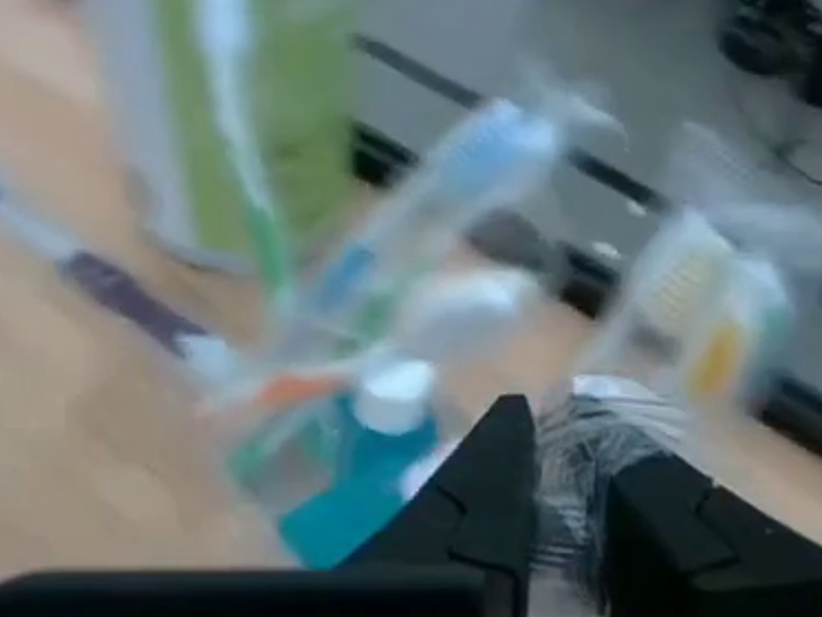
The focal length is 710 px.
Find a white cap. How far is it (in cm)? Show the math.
Position in the image: (395, 388)
Edge pixels: (394, 364), (394, 433)
Size in pixels = 433 - 364 = 69 px
True size: about 2.0 cm
Depth = focal length * true size / size in pixels = 710 * 2.0 / 69 = 20.6 cm
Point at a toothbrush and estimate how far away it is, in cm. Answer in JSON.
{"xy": [223, 23], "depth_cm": 21.9}
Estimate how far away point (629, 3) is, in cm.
239.3
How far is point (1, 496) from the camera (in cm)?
26.2
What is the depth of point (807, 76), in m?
2.284
